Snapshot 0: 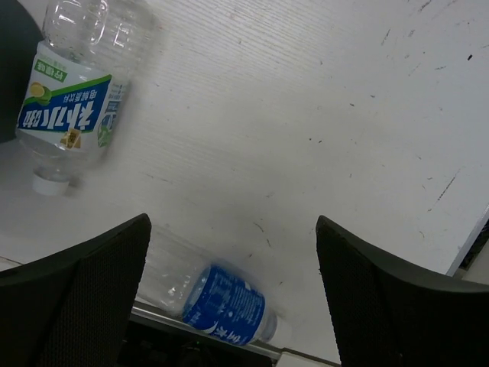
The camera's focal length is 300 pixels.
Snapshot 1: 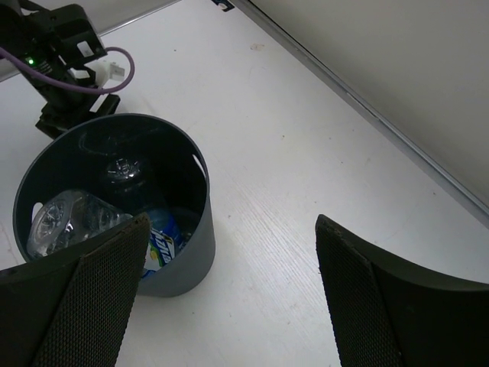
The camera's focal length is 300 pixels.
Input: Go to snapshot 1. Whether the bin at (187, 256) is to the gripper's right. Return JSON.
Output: {"result": false}
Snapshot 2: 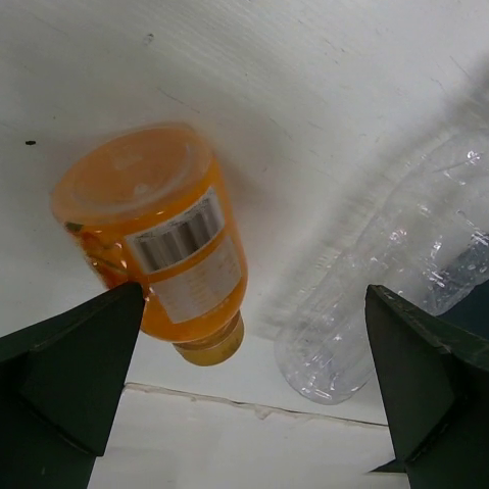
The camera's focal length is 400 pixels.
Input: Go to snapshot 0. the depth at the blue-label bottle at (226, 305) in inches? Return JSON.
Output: {"result_in": 11.7}
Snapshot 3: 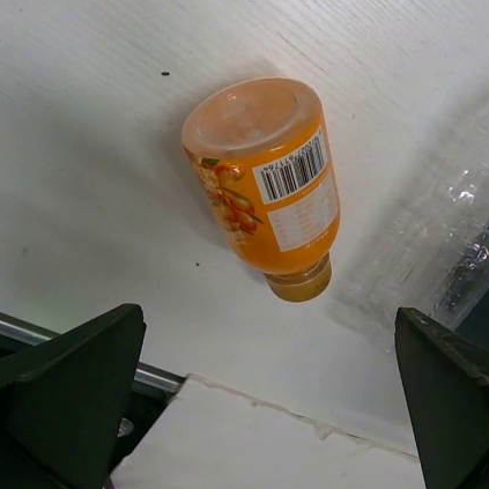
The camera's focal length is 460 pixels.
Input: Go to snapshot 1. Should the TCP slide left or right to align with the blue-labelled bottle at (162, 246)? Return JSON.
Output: {"result": "left"}
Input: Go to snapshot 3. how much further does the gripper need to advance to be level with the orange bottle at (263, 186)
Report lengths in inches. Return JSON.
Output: {"result_in": 2.4}
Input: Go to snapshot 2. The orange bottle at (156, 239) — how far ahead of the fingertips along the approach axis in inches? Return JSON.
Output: {"result_in": 0.2}
